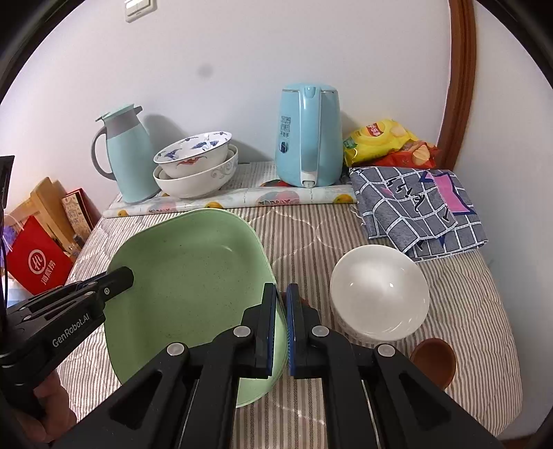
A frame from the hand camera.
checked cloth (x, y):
421,210
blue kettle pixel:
307,135
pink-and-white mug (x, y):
Not in the image.
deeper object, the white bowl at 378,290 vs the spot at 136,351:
white bowl at 378,290
